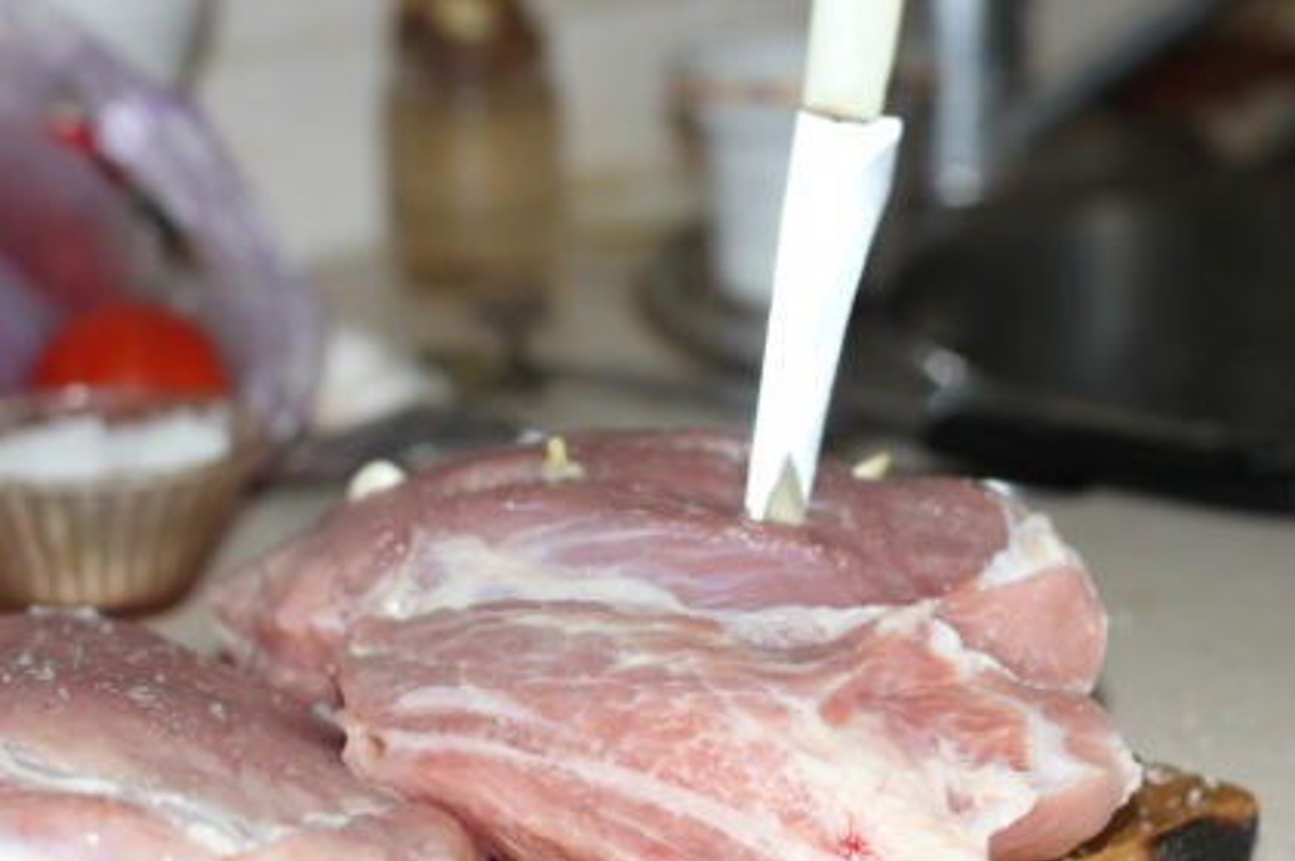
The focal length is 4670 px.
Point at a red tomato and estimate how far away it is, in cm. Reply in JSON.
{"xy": [133, 352], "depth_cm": 145.9}
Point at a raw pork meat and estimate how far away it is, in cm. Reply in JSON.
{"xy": [705, 674], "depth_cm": 108.9}
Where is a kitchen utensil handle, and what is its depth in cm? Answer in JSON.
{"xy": [1142, 462], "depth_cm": 145.7}
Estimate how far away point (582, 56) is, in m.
1.938
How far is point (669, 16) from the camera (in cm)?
196.9
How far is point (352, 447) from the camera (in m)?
1.479
